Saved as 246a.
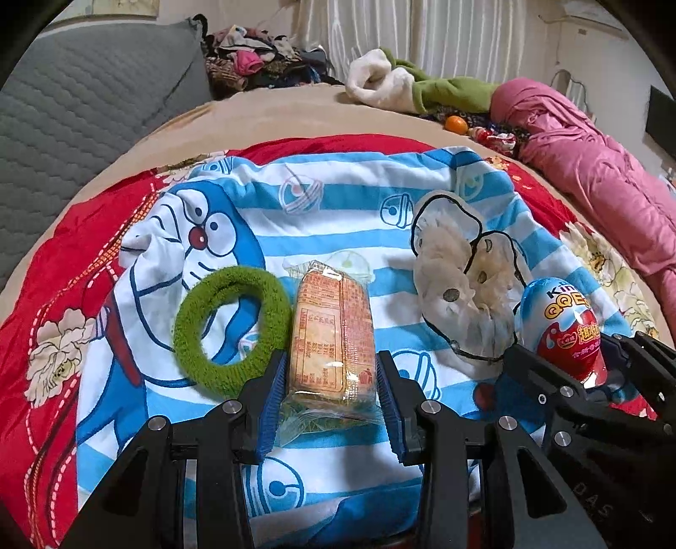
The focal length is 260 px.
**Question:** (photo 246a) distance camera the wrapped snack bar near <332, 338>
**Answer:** 11.1 centimetres

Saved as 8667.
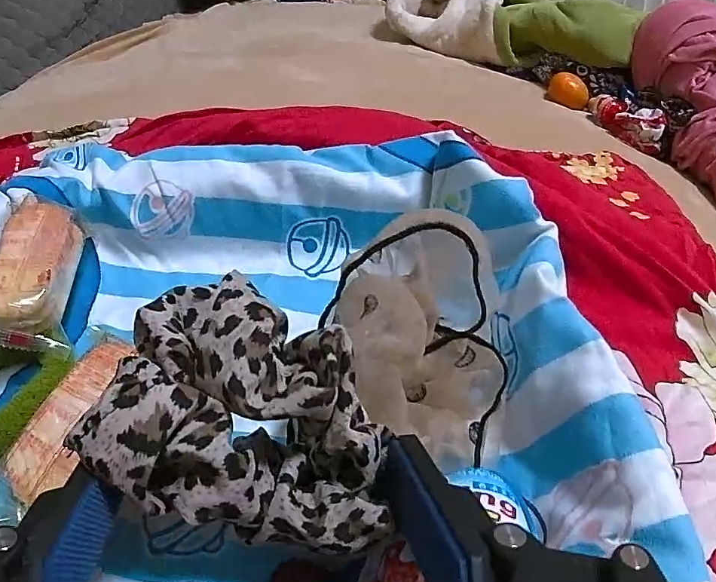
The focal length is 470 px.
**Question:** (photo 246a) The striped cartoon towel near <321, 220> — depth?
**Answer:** 20.7 centimetres

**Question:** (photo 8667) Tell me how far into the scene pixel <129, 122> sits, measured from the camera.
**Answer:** 38.2 centimetres

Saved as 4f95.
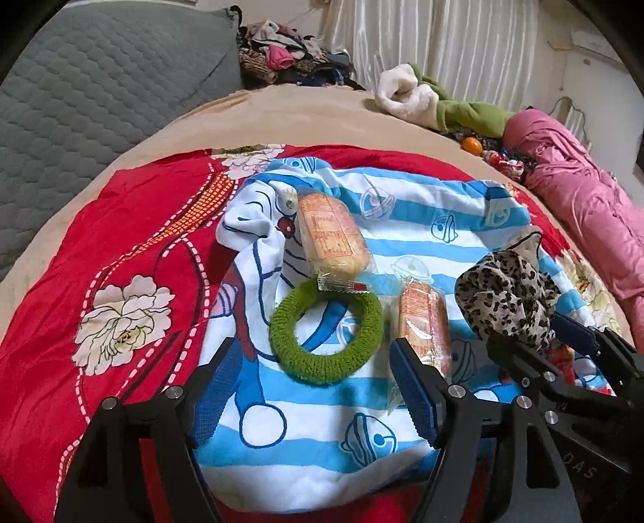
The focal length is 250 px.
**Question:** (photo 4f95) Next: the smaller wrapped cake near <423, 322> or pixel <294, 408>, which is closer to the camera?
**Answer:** pixel <294, 408>

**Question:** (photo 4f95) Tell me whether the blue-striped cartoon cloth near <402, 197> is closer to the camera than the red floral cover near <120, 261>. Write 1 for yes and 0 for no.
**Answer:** 0

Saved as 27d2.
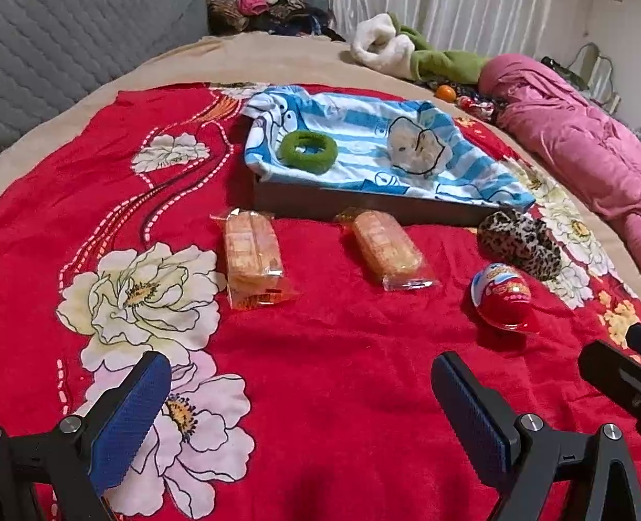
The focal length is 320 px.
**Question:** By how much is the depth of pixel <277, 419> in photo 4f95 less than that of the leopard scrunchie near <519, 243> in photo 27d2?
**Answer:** 16.8 centimetres

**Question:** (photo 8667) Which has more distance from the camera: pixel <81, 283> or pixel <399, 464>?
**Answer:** pixel <81, 283>

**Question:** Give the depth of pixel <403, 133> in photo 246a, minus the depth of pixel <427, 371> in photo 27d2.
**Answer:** 26.9 centimetres

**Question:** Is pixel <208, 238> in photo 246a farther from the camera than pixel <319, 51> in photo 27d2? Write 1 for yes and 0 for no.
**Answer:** 0

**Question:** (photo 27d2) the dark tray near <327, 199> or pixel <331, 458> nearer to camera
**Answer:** pixel <331, 458>

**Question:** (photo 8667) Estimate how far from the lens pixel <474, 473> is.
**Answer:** 12.8 centimetres

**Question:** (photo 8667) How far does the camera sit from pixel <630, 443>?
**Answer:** 12.4 centimetres

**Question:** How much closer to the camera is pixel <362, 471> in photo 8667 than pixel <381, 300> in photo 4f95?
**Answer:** 8.3 centimetres

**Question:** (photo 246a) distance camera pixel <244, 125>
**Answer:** 48.0 centimetres

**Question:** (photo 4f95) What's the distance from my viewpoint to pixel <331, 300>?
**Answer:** 18.1 centimetres

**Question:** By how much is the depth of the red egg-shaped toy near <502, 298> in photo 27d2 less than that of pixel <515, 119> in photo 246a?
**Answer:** 22.3 centimetres

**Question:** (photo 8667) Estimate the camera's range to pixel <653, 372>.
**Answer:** 21.3 centimetres

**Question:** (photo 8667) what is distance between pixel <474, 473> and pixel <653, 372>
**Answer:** 15.3 centimetres

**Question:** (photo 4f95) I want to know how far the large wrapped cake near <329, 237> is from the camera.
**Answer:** 16.2 centimetres

